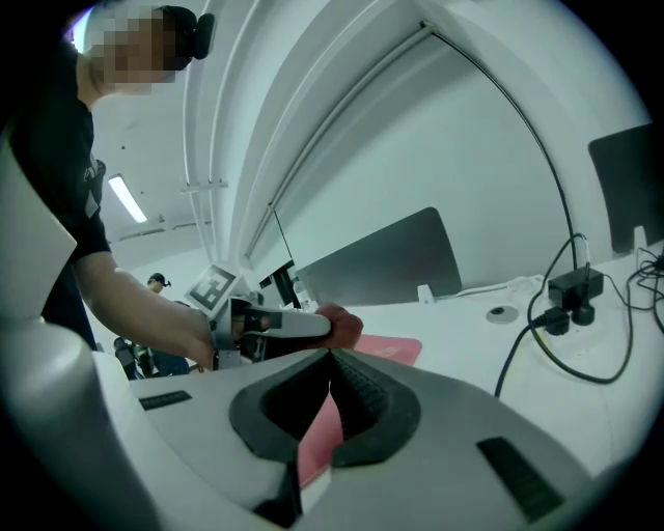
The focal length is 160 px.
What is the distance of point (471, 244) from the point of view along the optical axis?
475 millimetres

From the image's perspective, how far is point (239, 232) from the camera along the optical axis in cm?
216.9

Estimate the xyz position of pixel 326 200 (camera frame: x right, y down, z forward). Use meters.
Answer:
(-0.041, -0.442, 0.960)

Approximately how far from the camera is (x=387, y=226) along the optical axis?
439 millimetres

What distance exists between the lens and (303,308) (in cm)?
83.8

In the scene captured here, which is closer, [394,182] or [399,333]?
[399,333]

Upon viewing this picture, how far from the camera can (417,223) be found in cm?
37.5

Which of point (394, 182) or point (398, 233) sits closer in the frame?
point (398, 233)

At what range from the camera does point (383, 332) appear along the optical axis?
37.7cm

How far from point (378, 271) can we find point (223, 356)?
1.541 feet

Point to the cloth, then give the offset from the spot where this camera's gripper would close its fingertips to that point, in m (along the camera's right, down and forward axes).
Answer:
(390, 350), offset (0.127, 0.114, 0.188)

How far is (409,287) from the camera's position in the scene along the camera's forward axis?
0.451 m

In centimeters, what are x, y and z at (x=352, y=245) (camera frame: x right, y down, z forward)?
(7.0, -8.7, 55.7)

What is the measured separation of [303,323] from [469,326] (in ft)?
1.030

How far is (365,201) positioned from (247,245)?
2.326 metres

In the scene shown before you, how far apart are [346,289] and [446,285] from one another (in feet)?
1.263

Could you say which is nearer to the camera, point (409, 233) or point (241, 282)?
point (241, 282)

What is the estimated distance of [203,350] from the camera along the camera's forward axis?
150 millimetres
